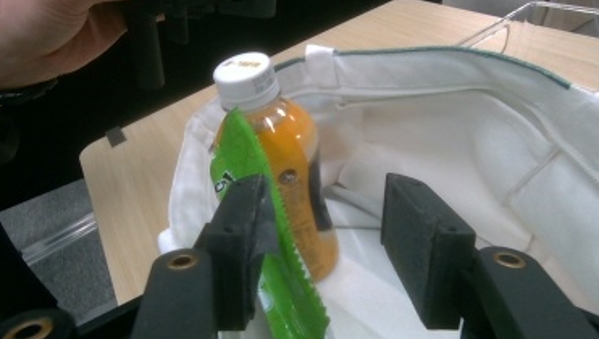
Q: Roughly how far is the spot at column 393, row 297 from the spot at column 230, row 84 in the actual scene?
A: 0.18 metres
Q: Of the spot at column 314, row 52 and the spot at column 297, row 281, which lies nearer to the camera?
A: the spot at column 297, row 281
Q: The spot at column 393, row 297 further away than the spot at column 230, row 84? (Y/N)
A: Y
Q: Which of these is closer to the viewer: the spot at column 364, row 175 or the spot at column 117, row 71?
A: the spot at column 364, row 175
